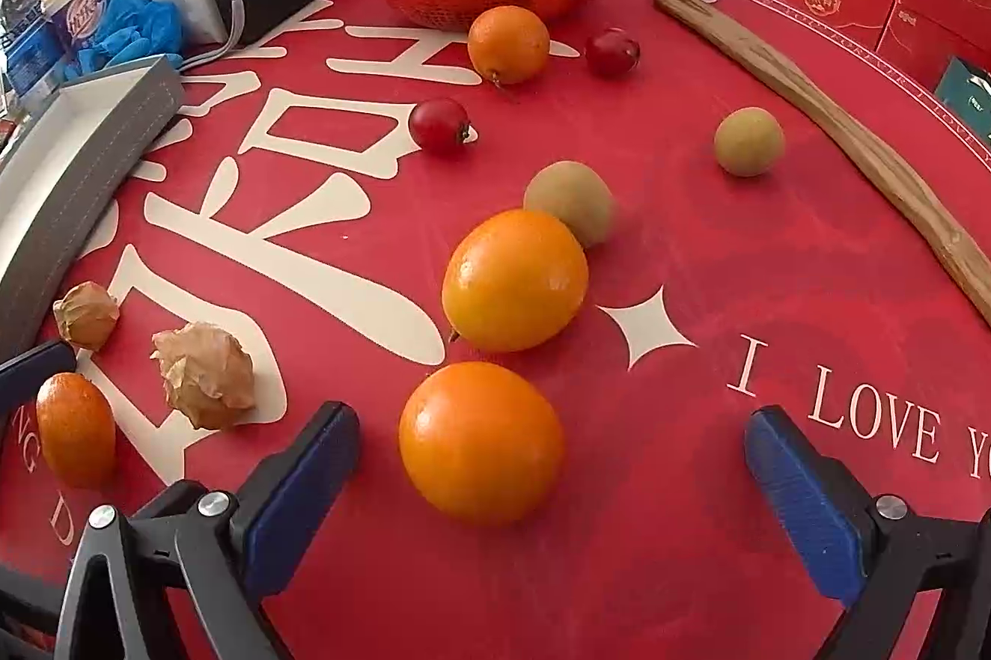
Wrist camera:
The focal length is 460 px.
Operator: I need to know which is nearer the camera, the cherry tomato at (438, 124) or the larger yellow-orange fruit at (515, 278). Reply in plain English.
Robot: The larger yellow-orange fruit.
Operator: Please check if the larger yellow-orange fruit at (515, 278)'s width goes beyond 2 cm. True or false?
Robot: true
Operator: Estimate how far from the lens the long wooden stick at (912, 205) is. Reply in plain English.
Robot: 14.9 cm.
Operator: camera to the greenish-brown fruit at (569, 201) distance pls
Reply in plain English.
Robot: Depth: 12.7 cm.
Operator: Say how far the smooth orange at (480, 442) is from the dark red fruit at (612, 53). Reply in plain English.
Robot: Around 17.1 cm, point to point.
